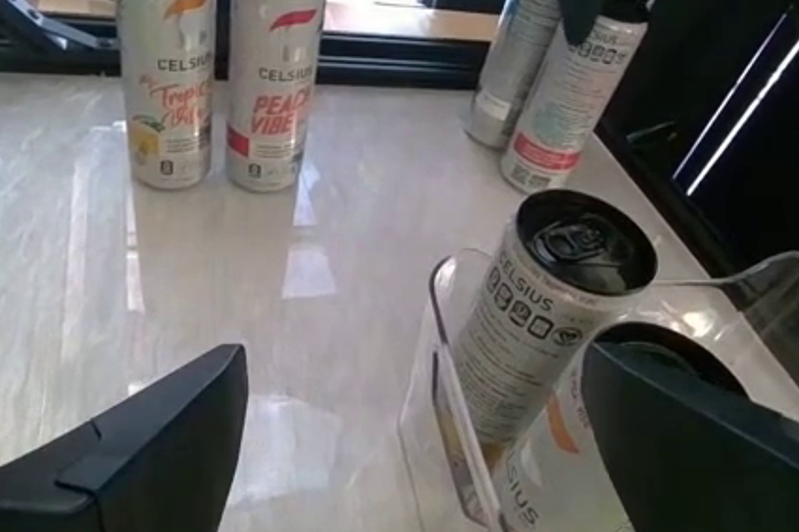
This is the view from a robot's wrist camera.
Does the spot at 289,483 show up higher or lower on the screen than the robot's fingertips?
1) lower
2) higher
1
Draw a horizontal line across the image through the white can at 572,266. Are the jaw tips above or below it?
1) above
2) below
2
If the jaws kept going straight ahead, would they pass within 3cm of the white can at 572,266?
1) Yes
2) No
2
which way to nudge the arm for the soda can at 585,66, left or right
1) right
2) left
1
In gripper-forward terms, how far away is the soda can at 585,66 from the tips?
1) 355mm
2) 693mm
1
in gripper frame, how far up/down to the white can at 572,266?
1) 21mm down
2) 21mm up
1
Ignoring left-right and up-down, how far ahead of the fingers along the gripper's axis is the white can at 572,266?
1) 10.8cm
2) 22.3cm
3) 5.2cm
1
